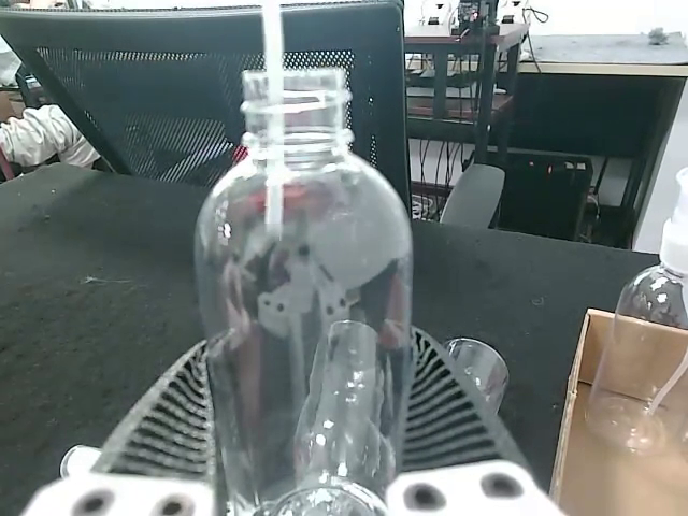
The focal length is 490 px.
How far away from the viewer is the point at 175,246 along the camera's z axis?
560 mm

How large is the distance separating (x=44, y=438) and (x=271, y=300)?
32.1 cm

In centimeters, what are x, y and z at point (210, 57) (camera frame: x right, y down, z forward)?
(-14.7, -22.2, 56.0)

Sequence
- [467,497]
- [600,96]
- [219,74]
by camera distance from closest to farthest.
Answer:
1. [467,497]
2. [219,74]
3. [600,96]

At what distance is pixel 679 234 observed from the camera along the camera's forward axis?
0.236 m

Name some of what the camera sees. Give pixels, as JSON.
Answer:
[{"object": "upright bottle", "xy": [307, 248]}]

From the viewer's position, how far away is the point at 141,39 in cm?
56.9

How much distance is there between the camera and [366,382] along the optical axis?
0.130 m

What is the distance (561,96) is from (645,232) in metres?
0.555

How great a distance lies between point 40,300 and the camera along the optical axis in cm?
49.4

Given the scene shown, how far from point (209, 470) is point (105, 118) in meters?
0.736

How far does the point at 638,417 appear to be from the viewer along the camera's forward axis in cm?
30.0

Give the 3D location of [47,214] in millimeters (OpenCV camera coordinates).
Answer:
(-389, -50, 656)

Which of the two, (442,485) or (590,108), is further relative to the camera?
(590,108)

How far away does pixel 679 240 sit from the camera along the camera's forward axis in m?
0.238

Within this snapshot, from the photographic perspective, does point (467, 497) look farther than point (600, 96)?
No

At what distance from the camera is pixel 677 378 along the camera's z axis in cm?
27.4
